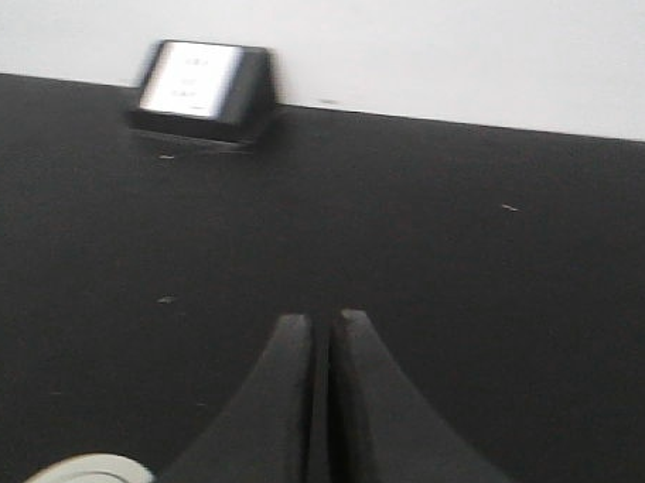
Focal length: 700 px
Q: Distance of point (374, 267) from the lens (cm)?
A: Around 54.8 cm.
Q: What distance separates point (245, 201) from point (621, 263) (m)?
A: Around 0.316 m.
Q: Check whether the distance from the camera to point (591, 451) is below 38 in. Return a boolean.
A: True
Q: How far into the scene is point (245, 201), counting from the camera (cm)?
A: Around 63.6 cm.
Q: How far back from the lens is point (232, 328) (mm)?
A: Around 517 mm.
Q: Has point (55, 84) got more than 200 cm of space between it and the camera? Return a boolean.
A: False
